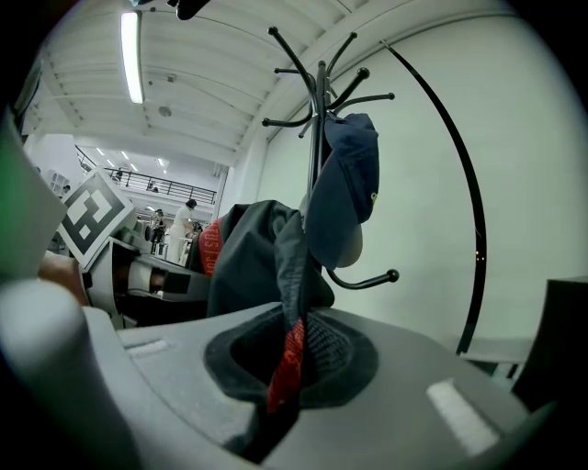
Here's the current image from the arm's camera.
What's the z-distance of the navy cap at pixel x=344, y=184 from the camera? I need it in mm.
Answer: 144 mm
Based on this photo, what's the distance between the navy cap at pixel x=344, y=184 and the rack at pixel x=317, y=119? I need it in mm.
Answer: 185 mm
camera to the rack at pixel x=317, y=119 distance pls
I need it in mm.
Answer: 223 mm
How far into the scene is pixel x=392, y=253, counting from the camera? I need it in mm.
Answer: 420 mm
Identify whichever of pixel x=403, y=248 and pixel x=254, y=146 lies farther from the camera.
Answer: pixel x=254, y=146
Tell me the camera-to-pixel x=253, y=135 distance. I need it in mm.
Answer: 1789 mm
